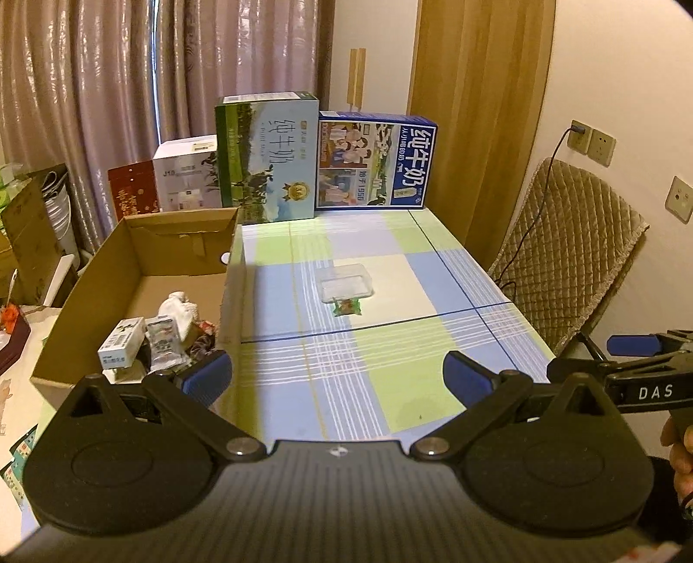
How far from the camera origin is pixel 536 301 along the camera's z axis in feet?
2.942

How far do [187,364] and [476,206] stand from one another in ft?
3.199

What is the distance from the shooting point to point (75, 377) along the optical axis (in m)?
0.276

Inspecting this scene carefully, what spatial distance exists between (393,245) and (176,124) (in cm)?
124.6

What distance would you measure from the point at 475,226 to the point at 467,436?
3.633 ft

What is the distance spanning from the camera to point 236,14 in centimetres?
102.4

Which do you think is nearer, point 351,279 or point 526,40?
point 351,279

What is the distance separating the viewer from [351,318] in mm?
498

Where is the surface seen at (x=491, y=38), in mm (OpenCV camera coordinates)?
(424, -651, 641)

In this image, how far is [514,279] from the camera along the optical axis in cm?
98.9

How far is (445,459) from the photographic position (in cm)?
5.5

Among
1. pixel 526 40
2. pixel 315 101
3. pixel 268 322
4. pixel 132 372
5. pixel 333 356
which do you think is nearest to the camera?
pixel 132 372

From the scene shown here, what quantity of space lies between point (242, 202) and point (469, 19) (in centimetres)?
75.8

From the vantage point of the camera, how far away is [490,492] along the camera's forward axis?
1.66 inches

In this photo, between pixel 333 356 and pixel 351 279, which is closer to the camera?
pixel 333 356

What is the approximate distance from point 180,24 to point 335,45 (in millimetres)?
721

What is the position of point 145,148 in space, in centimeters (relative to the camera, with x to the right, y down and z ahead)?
(-96.3, -61.9, 129.9)

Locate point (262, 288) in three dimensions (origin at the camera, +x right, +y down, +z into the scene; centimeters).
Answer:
(-13.0, 2.6, 53.8)

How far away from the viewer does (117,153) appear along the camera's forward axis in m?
1.263

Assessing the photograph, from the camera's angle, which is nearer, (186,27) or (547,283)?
(547,283)

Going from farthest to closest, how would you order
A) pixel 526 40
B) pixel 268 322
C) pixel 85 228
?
pixel 85 228, pixel 526 40, pixel 268 322

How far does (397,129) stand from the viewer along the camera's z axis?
668mm

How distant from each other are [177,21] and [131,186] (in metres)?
1.039
